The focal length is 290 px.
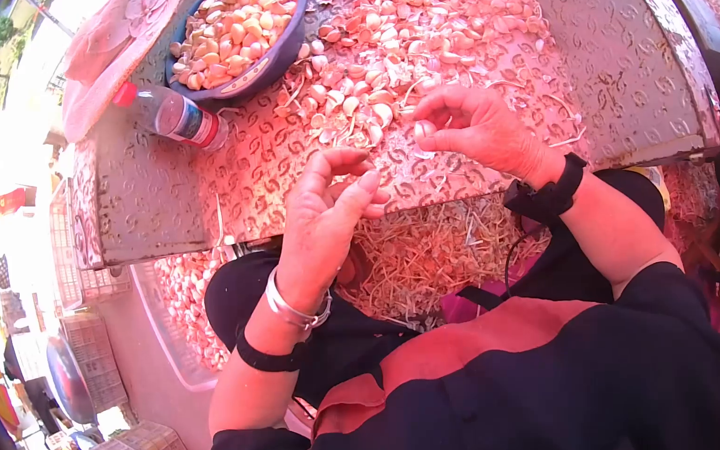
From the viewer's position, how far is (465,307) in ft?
1.967

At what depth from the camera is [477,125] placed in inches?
9.10

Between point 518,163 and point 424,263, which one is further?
point 424,263

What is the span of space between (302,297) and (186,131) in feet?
1.035

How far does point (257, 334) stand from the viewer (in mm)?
217

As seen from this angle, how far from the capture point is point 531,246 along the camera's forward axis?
652mm

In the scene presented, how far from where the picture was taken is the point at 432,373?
0.878 ft

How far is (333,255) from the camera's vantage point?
0.203 metres

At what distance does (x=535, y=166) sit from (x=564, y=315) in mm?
144

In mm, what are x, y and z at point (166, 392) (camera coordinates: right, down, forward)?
(-1108, 933, 1144)

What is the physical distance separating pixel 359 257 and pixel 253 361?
21.42 inches

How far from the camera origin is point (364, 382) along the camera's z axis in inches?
12.18

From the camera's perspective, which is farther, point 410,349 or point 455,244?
point 455,244

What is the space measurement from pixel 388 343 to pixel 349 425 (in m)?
0.189

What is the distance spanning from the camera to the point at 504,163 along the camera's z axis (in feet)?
0.765

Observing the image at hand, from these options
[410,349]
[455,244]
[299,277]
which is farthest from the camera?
[455,244]

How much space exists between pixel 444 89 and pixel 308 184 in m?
0.148

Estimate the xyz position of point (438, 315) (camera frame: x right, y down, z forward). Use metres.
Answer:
(0.201, 0.238, 0.709)

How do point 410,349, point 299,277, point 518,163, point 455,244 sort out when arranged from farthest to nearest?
point 455,244 → point 410,349 → point 518,163 → point 299,277

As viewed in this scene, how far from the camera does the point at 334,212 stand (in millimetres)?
212

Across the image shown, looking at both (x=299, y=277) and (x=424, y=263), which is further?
(x=424, y=263)

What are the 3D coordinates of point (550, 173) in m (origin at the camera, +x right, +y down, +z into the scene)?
(0.176, -0.047, 0.223)

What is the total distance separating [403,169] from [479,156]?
160mm
